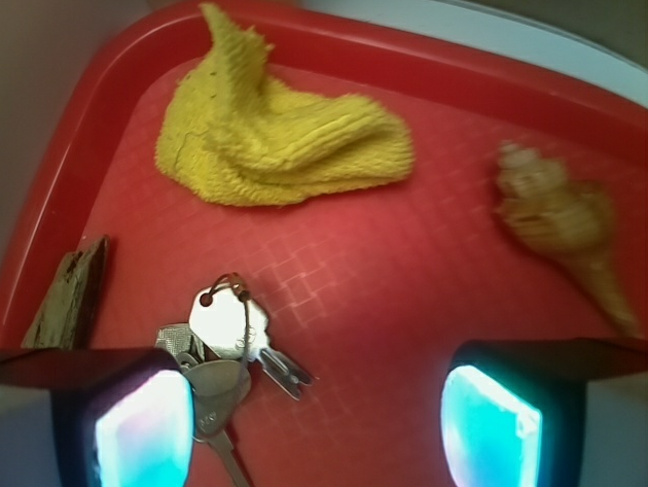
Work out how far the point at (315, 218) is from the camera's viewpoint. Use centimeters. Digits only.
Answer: 13.1
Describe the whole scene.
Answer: A red tray holds a crumpled yellow cloth, a spiral seashell, a bunch of keys on a ring and a piece of wood or bark. Two gripper fingers with glowing, bluish-white pads reach in from the bottom corners of the view.
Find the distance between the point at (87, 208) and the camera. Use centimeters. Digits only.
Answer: 13.4
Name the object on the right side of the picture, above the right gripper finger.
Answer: A tan spiral seashell
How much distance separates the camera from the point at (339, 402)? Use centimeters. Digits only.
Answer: 11.8
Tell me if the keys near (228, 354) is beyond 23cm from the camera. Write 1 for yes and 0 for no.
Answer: 0
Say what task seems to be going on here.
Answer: Possibly picking up items from a tray
